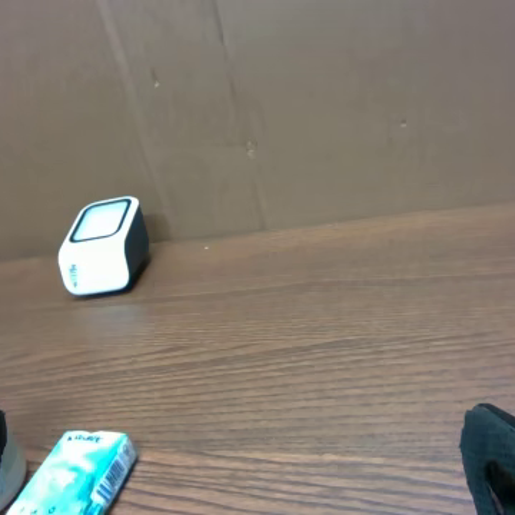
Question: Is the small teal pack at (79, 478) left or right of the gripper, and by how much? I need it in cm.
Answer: About 10.5 cm left.

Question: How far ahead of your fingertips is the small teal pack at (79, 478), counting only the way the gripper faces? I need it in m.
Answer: 0.137 m forward.

